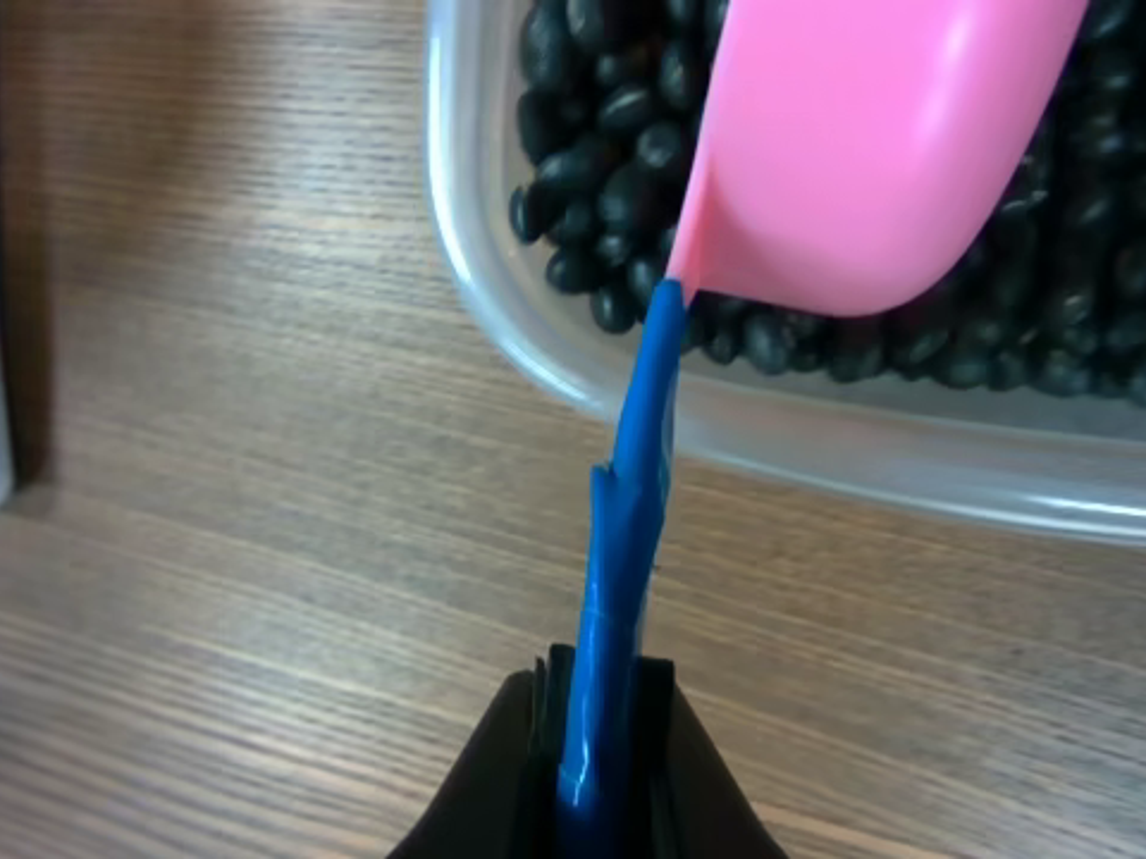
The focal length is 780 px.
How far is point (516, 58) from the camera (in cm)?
11.9
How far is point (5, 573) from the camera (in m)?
0.252
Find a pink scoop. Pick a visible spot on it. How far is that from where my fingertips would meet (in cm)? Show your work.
Where the fingertips would meet: at (594, 712), depth: about 9.5 cm
Pink scoop: at (877, 103), depth: about 9.7 cm
Ahead = object depth - fingertip depth = 9.7 - 9.5 = 0.2 cm
Right of the fingertips: about 3.6 cm
Down from the fingertips: about -7.6 cm
Straight-line distance = sqrt(ahead^2 + right^2 + down^2) = sqrt(0.2^2 + 3.6^2 + (-7.6)^2) = 8.4 cm
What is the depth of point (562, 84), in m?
0.126
